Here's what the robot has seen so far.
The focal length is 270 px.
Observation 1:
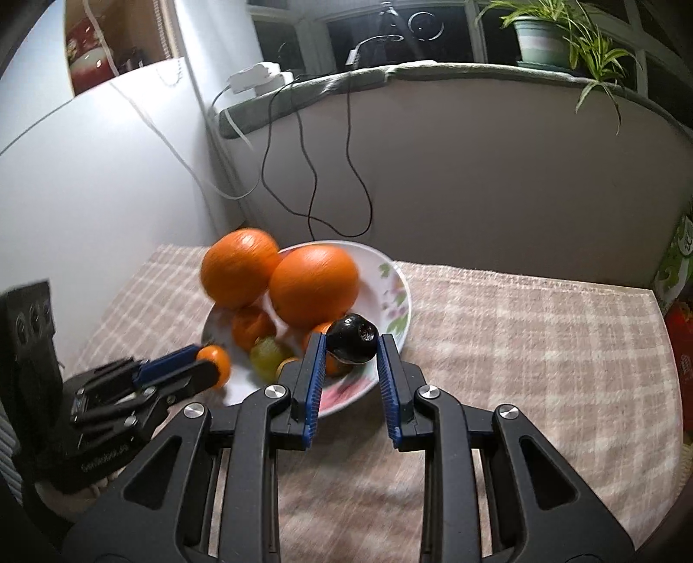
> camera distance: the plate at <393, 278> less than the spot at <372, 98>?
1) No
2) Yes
2) Yes
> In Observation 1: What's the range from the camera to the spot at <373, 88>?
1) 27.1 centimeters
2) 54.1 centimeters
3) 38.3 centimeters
3) 38.3 centimeters
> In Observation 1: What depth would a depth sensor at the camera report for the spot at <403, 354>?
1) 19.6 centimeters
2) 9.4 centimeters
1) 19.6 centimeters
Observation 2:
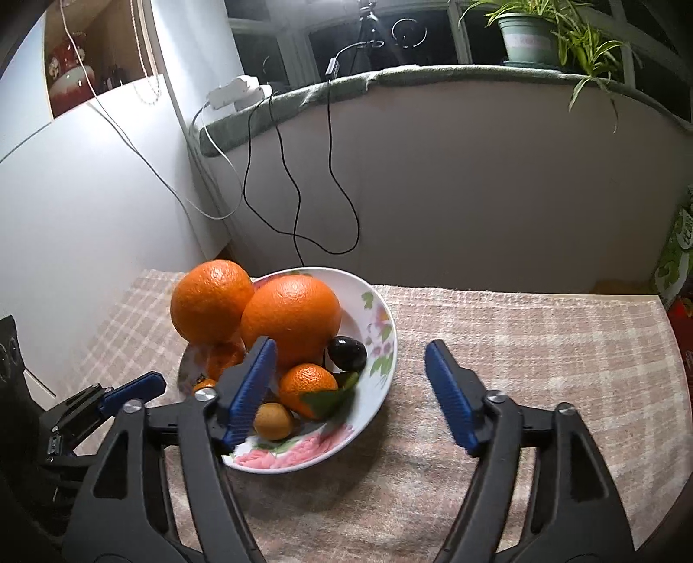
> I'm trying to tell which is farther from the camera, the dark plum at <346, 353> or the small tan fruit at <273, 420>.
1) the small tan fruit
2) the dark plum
2) the dark plum
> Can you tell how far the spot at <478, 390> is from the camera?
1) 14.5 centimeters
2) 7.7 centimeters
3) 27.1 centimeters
2) 7.7 centimeters
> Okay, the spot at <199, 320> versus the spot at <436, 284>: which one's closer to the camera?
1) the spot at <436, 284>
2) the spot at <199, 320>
2) the spot at <199, 320>
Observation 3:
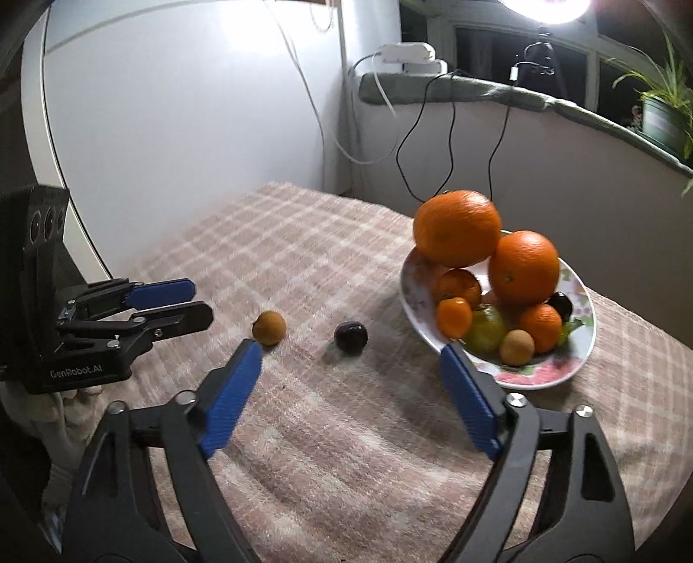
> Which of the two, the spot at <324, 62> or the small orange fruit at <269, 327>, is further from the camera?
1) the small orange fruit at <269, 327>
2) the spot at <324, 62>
2) the spot at <324, 62>
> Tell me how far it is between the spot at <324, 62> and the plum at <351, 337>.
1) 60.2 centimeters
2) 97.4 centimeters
1) 60.2 centimeters
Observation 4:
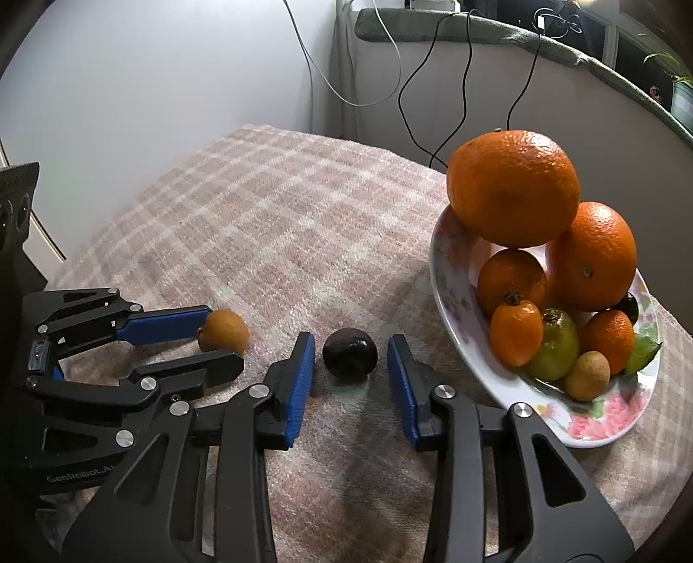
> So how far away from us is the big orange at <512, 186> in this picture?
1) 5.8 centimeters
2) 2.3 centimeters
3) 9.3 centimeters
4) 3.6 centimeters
3) 9.3 centimeters
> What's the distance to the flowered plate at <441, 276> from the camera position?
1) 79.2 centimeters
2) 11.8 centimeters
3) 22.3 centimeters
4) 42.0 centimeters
2) 11.8 centimeters
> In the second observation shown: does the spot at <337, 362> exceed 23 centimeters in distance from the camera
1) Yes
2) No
2) No
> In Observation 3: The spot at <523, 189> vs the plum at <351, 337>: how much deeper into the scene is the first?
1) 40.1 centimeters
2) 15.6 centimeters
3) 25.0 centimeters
3) 25.0 centimeters
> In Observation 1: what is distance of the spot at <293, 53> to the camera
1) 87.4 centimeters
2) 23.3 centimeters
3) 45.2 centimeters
1) 87.4 centimeters
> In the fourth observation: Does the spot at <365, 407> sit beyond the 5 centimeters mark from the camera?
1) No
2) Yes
2) Yes
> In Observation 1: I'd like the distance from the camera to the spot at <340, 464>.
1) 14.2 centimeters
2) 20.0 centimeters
1) 14.2 centimeters
